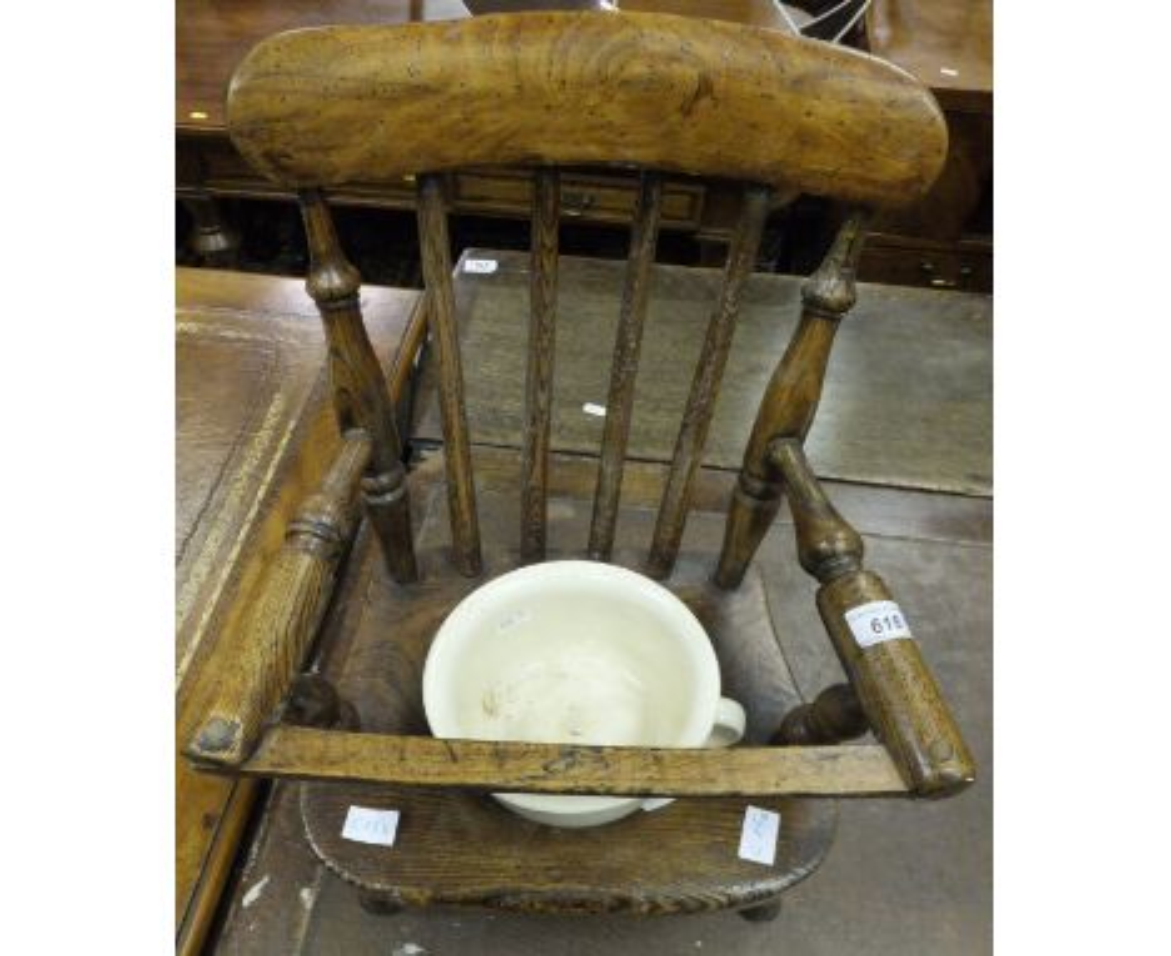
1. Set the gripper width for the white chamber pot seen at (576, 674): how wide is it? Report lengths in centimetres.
17.0 cm
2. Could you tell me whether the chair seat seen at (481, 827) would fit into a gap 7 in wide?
no
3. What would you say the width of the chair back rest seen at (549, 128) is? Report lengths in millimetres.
347 mm
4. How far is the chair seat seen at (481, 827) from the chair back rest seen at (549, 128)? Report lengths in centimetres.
40.6 cm
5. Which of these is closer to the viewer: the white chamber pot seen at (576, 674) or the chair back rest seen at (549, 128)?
the chair back rest
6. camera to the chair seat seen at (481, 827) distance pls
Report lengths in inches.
27.8 in
